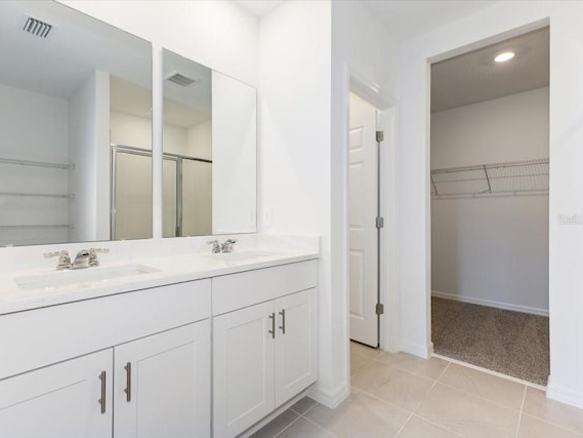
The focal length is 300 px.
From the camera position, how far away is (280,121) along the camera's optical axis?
2.07 metres

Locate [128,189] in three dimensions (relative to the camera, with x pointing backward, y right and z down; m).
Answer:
(-1.57, -0.87, -0.16)

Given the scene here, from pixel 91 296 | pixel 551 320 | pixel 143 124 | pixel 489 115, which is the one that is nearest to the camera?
pixel 91 296

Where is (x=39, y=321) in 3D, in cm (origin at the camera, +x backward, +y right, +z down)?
(-84, -73, 30)

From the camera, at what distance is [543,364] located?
2292 mm

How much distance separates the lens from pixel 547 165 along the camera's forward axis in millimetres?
3425

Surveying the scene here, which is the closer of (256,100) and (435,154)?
(256,100)

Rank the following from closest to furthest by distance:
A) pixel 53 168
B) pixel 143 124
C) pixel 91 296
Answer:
pixel 91 296
pixel 53 168
pixel 143 124

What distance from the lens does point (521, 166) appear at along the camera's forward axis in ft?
11.8

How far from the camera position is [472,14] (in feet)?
7.33

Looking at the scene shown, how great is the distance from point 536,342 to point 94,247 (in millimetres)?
3493

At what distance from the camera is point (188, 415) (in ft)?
3.88

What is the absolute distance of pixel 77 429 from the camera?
92 centimetres

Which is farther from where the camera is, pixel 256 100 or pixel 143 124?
pixel 256 100

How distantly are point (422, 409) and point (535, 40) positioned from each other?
2.96 m

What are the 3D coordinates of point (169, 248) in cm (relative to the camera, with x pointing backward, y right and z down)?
(-171, -71, 17)

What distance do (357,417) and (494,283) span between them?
3.00 metres

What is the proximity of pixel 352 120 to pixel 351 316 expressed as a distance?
1786 millimetres

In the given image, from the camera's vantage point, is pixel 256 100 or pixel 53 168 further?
pixel 256 100

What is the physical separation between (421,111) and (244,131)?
1446 mm

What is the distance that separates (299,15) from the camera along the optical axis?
1960 mm

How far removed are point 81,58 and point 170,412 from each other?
165cm

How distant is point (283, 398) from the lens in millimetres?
1602
